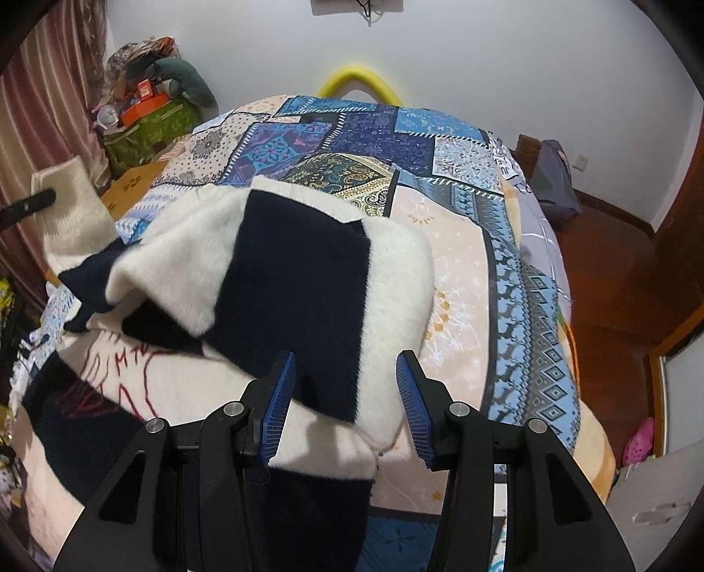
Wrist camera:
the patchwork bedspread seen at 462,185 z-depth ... 14.7 inches.
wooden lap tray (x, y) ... Wooden lap tray not found.
